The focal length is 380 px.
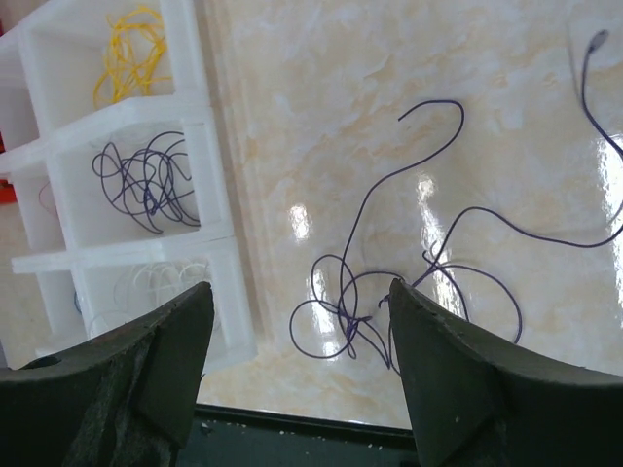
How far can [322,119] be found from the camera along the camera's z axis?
32.4 centimetres

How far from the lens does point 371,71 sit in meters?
0.298

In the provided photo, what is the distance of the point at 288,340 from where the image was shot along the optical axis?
0.385 m

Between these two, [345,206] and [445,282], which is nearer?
[445,282]

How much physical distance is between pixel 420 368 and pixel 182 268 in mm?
365

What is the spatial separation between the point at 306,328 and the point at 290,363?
0.047m

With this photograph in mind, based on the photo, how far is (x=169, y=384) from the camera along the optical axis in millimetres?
99

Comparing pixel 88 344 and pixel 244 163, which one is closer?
pixel 88 344

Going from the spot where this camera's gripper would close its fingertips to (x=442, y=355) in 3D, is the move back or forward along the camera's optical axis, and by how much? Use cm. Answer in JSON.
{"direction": "back", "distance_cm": 5.7}

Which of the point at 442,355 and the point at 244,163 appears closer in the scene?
the point at 442,355

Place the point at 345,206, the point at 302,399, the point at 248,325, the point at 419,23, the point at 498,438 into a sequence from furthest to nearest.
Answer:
the point at 302,399 → the point at 248,325 → the point at 345,206 → the point at 419,23 → the point at 498,438

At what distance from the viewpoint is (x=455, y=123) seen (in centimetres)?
27.6

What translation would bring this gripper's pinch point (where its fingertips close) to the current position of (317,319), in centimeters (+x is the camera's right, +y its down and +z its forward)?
(1.0, 5.9, 21.4)

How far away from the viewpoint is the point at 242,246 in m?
0.391

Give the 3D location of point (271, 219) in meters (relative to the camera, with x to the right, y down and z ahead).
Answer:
(-0.039, -0.017, 0.368)

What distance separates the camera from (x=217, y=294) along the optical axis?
1.173 feet

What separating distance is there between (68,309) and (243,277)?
1.040 feet

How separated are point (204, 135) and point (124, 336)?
28.4 cm

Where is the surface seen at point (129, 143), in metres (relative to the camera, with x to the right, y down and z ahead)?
(-0.192, -0.099, 0.400)

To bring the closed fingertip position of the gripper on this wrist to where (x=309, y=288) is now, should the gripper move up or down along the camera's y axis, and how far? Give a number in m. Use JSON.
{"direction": "down", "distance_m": 0.029}

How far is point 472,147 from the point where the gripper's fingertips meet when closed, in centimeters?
19.2

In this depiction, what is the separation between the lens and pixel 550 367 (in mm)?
71

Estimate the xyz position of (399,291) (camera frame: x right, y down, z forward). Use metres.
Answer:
(0.031, 0.019, 0.134)

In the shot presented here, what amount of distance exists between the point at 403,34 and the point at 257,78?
0.136 metres

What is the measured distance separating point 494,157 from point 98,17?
15.20 inches

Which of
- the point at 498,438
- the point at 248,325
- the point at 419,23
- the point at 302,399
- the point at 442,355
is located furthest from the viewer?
the point at 302,399

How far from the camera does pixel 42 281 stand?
51.5cm
